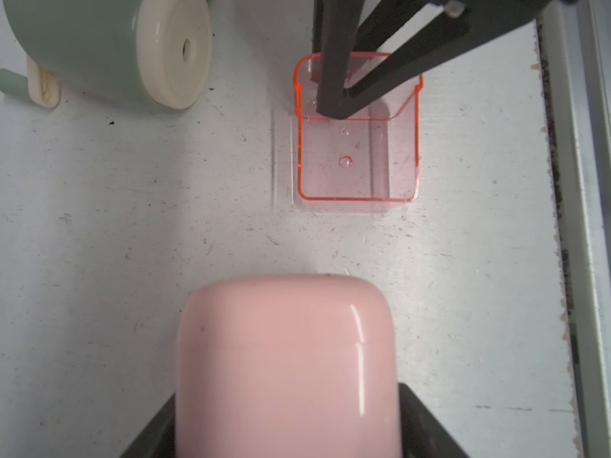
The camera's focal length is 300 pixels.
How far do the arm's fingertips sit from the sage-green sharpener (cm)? 14.4 cm
